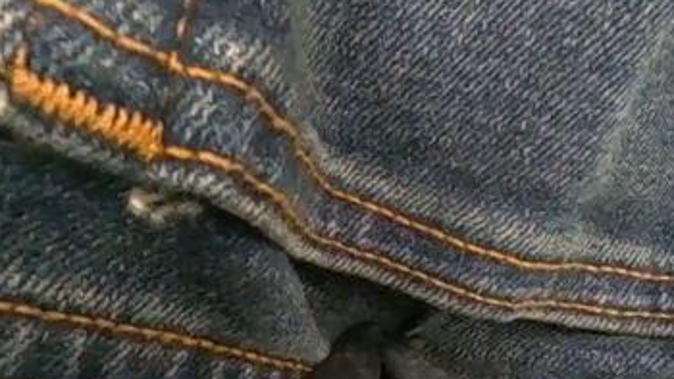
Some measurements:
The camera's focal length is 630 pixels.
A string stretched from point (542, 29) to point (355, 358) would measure 6 cm.
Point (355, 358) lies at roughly 9 cm from the camera.
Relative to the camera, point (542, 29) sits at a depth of 11 cm.
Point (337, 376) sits 8 cm from the camera.
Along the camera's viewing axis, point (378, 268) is 10 cm out.
